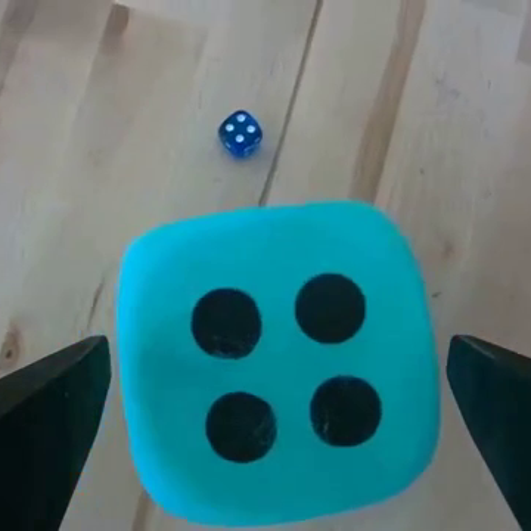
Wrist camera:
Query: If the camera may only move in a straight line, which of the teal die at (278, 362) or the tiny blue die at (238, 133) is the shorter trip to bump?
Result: The teal die
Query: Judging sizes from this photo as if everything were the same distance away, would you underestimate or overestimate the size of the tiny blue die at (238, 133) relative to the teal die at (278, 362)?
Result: Underestimate
